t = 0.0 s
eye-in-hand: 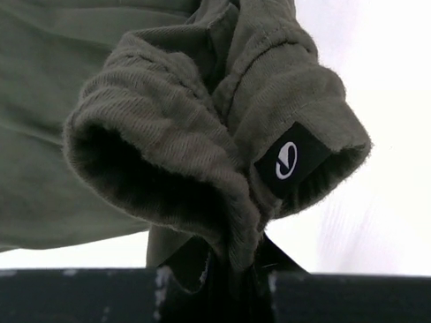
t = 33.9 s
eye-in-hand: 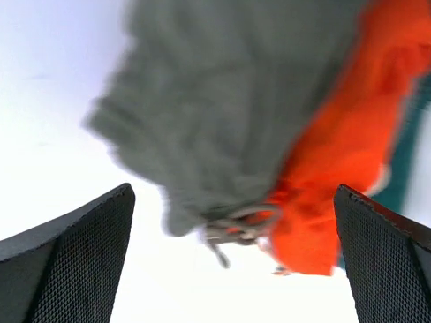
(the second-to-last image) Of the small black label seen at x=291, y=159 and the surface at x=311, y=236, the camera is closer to the small black label seen at x=291, y=159.
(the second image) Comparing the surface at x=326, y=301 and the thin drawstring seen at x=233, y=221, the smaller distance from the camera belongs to the thin drawstring seen at x=233, y=221.
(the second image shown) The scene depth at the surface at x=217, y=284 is 62.5 cm.
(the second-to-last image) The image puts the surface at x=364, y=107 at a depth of 30.9 cm.
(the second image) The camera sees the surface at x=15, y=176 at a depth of 34.1 cm.
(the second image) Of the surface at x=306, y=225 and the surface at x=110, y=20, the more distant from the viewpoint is the surface at x=110, y=20.
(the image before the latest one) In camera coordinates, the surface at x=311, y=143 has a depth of 11.0 cm.
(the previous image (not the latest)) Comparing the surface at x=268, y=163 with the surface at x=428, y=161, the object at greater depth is the surface at x=428, y=161.
